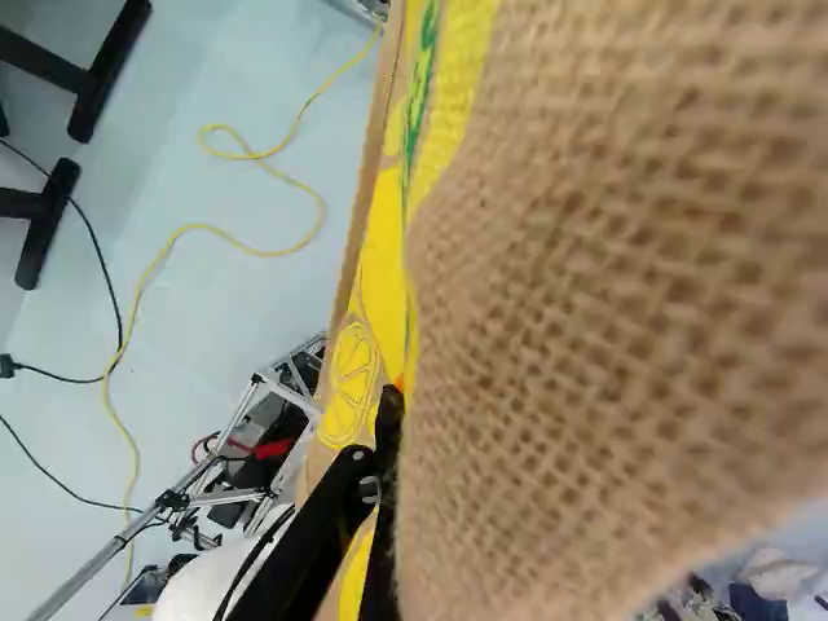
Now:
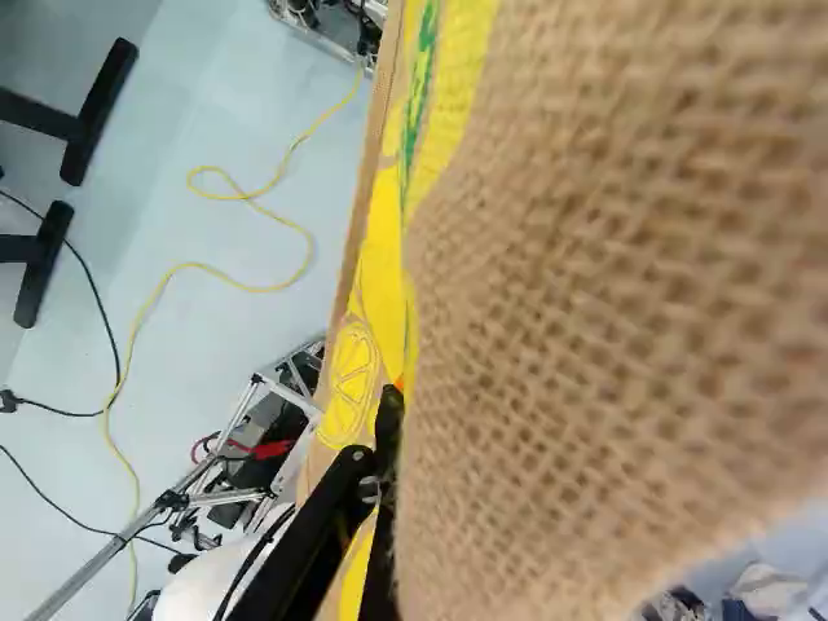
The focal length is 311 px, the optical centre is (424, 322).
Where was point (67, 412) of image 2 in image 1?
[67, 378]
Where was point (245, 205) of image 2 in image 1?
[255, 165]
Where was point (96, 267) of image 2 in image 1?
[101, 227]
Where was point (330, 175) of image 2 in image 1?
[343, 135]
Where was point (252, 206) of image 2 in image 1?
[263, 166]
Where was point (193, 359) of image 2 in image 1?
[197, 324]
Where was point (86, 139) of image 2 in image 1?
[95, 94]
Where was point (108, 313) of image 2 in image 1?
[111, 275]
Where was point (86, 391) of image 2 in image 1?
[85, 356]
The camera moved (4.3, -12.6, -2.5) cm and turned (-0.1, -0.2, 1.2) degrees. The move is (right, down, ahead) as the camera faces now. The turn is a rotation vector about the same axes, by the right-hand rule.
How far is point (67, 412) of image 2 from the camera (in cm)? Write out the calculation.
Same point in image 1: (67, 378)
Lens distortion: too large to triangulate
Depth by eye ~ 132.7 cm
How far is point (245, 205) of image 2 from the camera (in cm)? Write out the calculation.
Same point in image 1: (255, 165)
Lens distortion: small
Corrected for the turn = (255, 165) rotated by (0.1, 0.2, -1.2) degrees = (253, 168)
Disparity in y = 168 - 205 = -37 px
Pixels from centre = 168 - 322 = -154 px
Depth = (focal length * move down - pixels from centre * move ahead) / disparity = (311 * (-12.6) - (-154) * (-2.5)) / (-37) = (-3918.6 - 385) / (-37) = -4303.6 / (-37) = 116.3 cm
